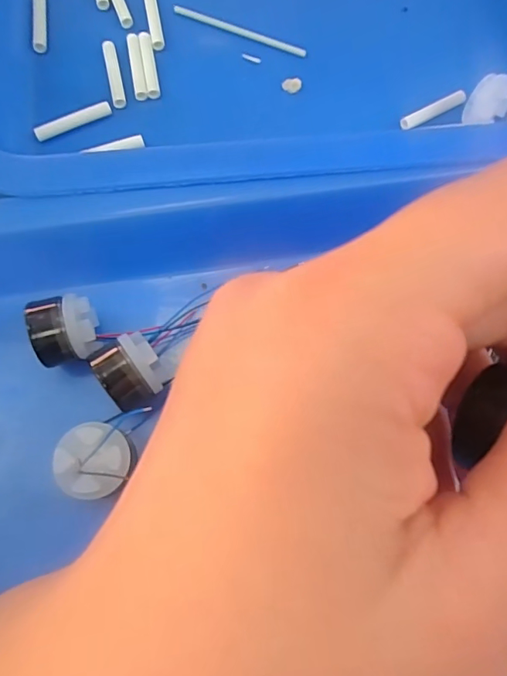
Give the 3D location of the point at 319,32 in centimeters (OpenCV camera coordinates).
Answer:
(2.9, -13.4, 20.8)

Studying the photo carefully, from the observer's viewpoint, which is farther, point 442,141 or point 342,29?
point 342,29

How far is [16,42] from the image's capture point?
18.9 cm

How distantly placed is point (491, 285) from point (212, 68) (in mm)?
179

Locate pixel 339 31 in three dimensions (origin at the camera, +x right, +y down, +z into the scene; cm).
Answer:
(3.8, -13.5, 20.9)

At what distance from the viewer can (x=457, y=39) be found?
20.9cm

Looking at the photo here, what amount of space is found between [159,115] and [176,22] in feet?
0.157

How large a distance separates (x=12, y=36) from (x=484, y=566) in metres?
0.233

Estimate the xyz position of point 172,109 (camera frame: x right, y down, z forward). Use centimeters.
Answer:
(-3.3, -9.3, 19.3)

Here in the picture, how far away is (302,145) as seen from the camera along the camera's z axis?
0.191 meters

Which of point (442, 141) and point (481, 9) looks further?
point (481, 9)

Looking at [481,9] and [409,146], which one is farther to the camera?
[481,9]

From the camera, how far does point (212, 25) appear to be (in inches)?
8.06

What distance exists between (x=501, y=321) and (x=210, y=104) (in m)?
0.160

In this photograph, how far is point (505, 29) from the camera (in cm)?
20.6

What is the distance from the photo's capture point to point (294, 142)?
0.624 feet

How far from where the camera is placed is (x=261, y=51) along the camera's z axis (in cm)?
20.3

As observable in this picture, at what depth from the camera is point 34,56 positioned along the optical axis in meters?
0.195

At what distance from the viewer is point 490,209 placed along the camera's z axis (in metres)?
0.064

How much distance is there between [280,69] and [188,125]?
4.9 centimetres

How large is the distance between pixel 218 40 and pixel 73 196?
107mm
